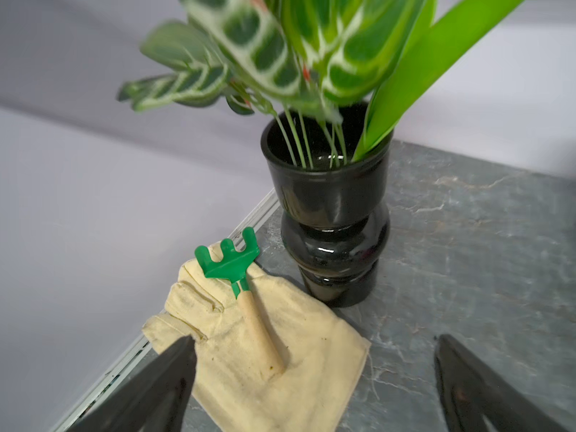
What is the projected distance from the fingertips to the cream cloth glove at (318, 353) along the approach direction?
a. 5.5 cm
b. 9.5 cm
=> b
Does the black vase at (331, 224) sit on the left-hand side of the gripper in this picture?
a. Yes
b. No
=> b
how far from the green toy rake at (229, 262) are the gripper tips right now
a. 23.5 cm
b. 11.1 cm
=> a
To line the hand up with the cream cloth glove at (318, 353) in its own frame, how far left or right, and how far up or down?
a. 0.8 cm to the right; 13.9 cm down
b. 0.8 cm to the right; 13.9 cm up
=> a
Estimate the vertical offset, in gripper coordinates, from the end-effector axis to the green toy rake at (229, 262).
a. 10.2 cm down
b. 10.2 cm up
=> a
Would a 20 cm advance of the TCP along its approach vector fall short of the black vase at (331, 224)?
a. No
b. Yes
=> a
